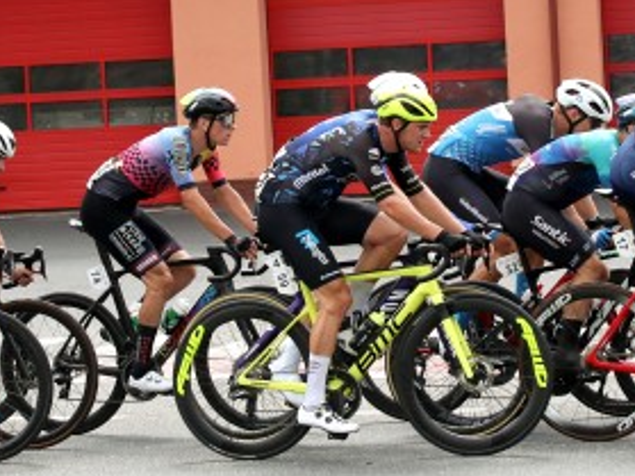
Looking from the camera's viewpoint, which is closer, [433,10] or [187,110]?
[187,110]

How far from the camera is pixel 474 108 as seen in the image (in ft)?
88.4

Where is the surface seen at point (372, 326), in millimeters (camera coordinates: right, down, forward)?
(245, 398, 10172)

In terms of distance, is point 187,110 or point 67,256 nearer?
point 187,110

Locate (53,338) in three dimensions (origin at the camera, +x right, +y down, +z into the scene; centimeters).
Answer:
(-125, 47, 1080)

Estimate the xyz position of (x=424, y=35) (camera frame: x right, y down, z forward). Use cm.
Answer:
(128, -243, 2700)

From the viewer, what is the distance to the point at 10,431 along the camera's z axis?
10502 millimetres

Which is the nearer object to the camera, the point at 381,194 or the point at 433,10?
the point at 381,194

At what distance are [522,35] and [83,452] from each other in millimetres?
16615

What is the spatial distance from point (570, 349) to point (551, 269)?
40.5 inches

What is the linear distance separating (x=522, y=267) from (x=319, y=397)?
1.68 m

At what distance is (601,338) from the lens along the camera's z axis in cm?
1034

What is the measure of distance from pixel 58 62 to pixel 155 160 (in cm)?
1664

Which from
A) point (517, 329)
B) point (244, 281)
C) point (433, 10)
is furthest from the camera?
point (433, 10)

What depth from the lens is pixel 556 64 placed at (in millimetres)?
26554

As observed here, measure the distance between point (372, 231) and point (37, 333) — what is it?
1.62 metres

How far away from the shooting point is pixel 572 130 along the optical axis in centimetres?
1151

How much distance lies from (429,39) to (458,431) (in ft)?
56.7

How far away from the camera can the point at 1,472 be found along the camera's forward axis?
1018cm

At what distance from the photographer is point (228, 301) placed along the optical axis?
10437 millimetres

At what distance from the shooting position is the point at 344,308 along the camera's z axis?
1021cm

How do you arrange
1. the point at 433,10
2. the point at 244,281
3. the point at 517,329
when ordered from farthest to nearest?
the point at 433,10 → the point at 244,281 → the point at 517,329

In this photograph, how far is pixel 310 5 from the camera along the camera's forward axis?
2729cm
